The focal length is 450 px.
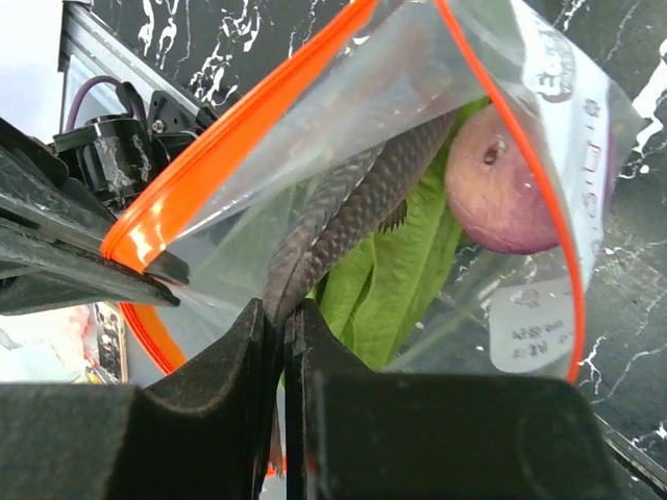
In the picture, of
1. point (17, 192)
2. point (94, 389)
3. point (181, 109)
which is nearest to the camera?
point (94, 389)

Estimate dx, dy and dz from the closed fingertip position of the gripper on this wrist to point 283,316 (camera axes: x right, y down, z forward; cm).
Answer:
(0.4, 0.0, -2.3)

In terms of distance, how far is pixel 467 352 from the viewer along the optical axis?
363 millimetres

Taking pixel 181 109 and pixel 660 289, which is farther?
pixel 181 109

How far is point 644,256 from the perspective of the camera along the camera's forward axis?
0.280 meters

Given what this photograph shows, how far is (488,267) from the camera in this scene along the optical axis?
0.335 m

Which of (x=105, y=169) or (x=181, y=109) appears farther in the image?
(x=181, y=109)

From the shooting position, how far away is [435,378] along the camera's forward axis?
0.035 m

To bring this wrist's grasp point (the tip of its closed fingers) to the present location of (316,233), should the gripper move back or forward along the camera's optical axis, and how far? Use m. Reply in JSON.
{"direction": "back", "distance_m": 0.018}

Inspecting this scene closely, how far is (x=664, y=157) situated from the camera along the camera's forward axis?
0.862ft

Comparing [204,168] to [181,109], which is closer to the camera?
[204,168]

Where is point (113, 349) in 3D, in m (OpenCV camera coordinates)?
(-0.367, 0.166, 0.725)

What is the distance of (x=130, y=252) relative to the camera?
0.378 feet

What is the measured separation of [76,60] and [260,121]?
24.75 inches

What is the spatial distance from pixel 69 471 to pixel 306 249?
10.2cm

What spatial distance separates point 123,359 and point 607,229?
2.282ft

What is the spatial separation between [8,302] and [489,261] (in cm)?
29.2

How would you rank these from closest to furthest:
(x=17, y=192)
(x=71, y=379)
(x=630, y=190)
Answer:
(x=17, y=192) < (x=630, y=190) < (x=71, y=379)

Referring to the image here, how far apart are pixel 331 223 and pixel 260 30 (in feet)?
1.109

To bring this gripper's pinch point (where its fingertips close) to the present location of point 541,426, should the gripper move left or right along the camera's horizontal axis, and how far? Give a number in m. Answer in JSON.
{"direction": "right", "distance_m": 0.033}

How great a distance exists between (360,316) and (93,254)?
157 mm

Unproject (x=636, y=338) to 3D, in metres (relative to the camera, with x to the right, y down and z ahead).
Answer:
(0.189, 0.055, 0.292)

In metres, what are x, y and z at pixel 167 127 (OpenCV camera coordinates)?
(-0.189, -0.139, 0.502)

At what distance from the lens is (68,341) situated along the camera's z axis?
77.0 centimetres

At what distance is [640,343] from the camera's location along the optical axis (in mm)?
292

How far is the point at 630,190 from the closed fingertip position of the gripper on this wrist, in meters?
0.236

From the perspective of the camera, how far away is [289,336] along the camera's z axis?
0.116m
